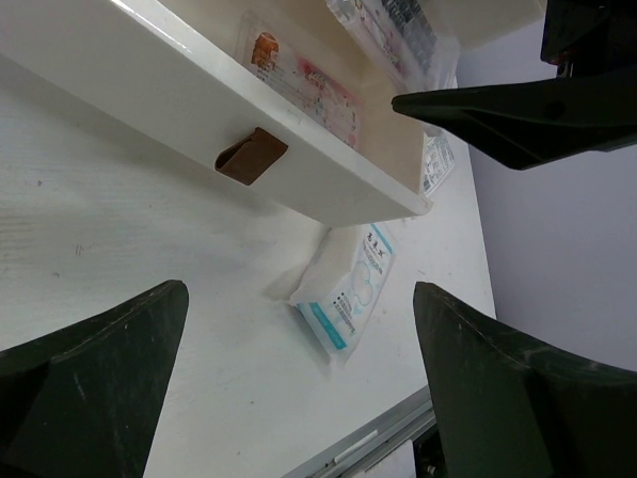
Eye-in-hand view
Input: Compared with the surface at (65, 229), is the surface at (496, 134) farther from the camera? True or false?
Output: false
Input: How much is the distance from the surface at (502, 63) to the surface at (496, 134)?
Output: 643 mm
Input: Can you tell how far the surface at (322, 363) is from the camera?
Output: 401 mm
